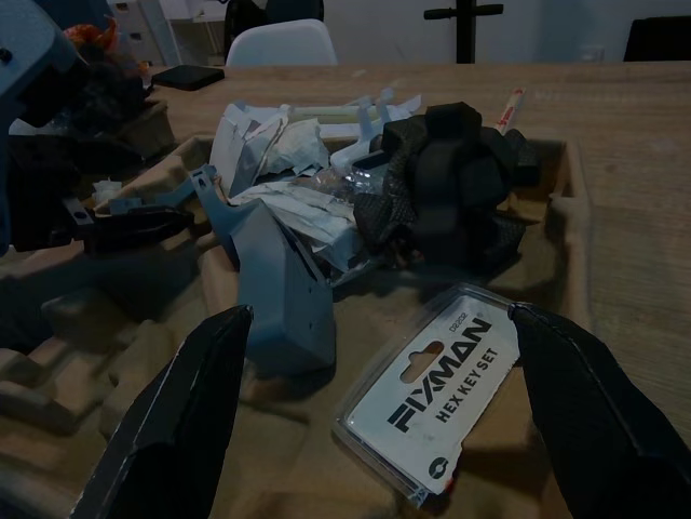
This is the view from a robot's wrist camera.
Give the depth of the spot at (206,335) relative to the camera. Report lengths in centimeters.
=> Approx. 8.6 centimeters.
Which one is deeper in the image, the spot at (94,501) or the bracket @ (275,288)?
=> The bracket @ (275,288).
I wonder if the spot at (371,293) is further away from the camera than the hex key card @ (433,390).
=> Yes.
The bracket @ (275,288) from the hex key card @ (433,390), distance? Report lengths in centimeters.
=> Approx. 7.9 centimeters.
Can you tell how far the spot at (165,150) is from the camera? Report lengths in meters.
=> Approx. 0.520 meters.
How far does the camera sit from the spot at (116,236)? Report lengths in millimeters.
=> Approx. 263 millimeters.
